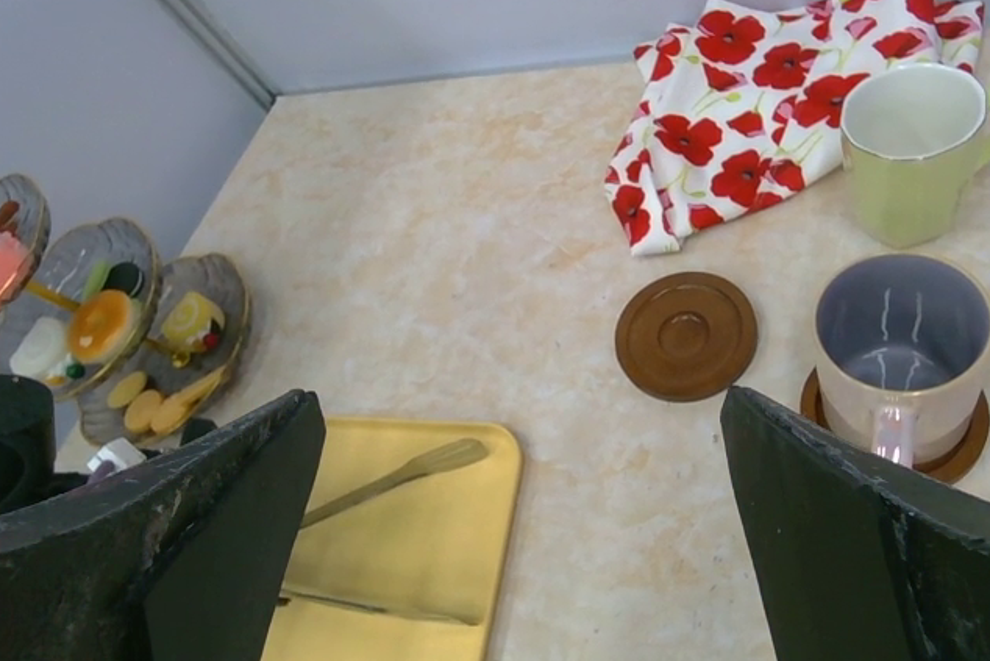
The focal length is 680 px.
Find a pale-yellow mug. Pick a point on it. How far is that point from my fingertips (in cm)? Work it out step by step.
Where the fingertips would meet: pixel (521, 400), depth ≈ 14.9 cm
Pale-yellow mug: pixel (909, 133), depth ≈ 46.3 cm
Ahead = object depth − fingertip depth = 46.3 − 14.9 = 31.4 cm
Right of the fingertips ≈ 26.0 cm
Down from the fingertips ≈ -14.0 cm
Straight-line distance = √(ahead² + right² + down²) = √(31.4² + 26.0² + (-14.0)²) = 43.1 cm
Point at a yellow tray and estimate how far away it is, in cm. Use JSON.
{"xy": [408, 552], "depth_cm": 52.7}
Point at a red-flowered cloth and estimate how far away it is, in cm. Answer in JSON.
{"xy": [730, 144], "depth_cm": 59.5}
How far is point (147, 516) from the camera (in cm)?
8.1
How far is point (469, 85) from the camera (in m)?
0.82
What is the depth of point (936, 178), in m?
0.42
